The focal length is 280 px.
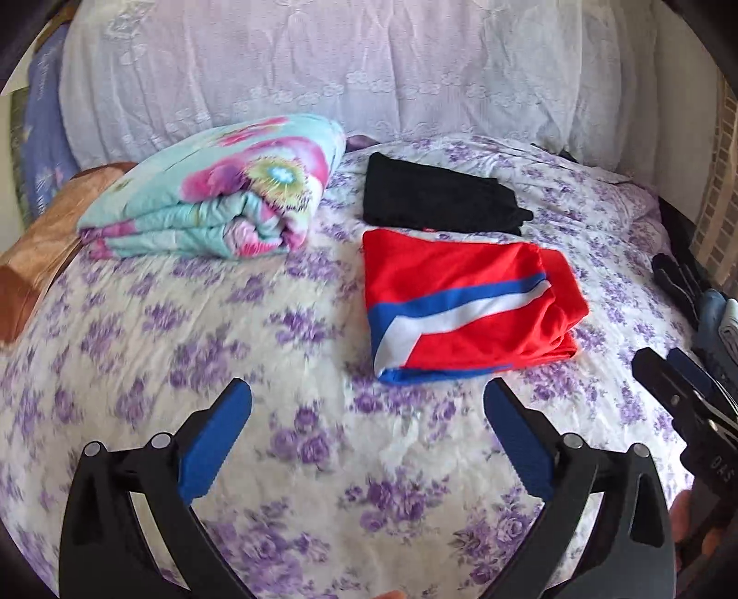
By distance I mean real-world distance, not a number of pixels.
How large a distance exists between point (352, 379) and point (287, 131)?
421 mm

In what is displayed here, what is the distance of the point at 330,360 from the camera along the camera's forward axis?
0.739 feet

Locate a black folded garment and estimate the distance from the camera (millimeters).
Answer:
(438, 198), 443 millimeters

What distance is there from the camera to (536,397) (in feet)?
0.682

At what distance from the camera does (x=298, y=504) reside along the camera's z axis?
0.450ft

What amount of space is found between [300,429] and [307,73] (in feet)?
2.195

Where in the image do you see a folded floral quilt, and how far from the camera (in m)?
(222, 194), 0.284 m

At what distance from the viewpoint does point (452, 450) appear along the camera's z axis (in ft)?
0.581

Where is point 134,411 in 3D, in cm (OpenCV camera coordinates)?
(-19.2, 9.0, 16.3)

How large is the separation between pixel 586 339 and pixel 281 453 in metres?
0.327

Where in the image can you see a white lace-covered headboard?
[323, 69]

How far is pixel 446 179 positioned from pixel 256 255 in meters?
0.369

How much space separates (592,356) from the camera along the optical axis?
0.234 metres

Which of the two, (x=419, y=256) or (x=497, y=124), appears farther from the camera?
(x=497, y=124)

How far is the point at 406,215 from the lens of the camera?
0.415 metres

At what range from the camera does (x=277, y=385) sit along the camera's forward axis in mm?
195

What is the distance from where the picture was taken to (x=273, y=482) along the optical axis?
0.143m

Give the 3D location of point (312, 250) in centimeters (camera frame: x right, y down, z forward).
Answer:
(-6.4, -6.1, 32.8)

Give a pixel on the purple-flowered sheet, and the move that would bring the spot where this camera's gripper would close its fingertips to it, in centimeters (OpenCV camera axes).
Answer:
(277, 323), offset (-7.7, -1.7, 10.8)

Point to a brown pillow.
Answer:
(42, 240)

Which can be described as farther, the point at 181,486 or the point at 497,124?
the point at 497,124

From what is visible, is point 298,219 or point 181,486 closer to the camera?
point 181,486

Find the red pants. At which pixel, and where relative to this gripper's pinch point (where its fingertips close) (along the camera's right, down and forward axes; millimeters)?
(461, 295), offset (89, -42, 124)
